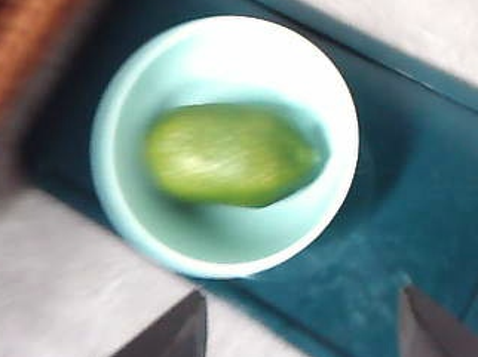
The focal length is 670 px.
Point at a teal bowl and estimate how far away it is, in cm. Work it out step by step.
Position in the image: (214, 59)
Opposite edges: (144, 252), (304, 39)
Size in the image = √((304 − 144)² + (252 − 39)²) = 266 px
True size ≈ 12.2 cm
Depth = focal length × true size / size in the image = 670 × 12.2 / 266 = 30.7 cm
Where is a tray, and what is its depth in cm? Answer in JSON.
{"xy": [460, 175], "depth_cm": 34.2}
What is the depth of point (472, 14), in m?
0.361
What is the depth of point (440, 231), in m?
0.337
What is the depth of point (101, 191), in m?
0.367
